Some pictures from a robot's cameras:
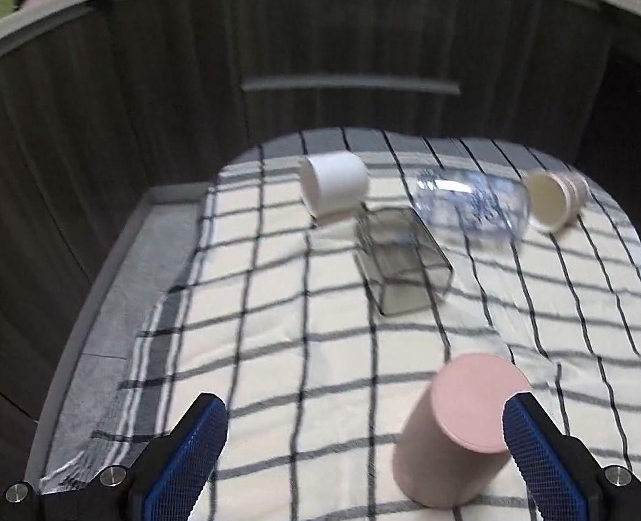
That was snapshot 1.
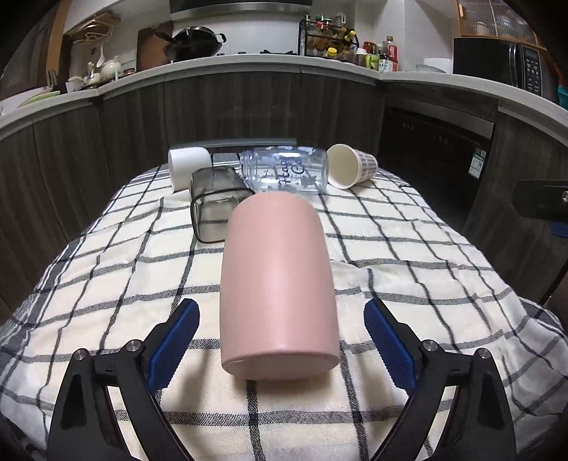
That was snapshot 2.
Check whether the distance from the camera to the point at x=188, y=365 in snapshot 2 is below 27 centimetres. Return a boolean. True
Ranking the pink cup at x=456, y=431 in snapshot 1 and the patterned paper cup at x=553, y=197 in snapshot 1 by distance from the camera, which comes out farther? The patterned paper cup.
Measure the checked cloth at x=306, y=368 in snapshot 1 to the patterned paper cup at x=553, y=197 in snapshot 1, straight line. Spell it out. Thirty-four centimetres.
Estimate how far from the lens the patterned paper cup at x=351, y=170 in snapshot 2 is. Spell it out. Thirty-three centimetres.
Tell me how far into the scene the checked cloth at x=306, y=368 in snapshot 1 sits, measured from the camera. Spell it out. Thirty-one centimetres.
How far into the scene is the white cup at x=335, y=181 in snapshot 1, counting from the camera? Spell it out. Forty-one centimetres.
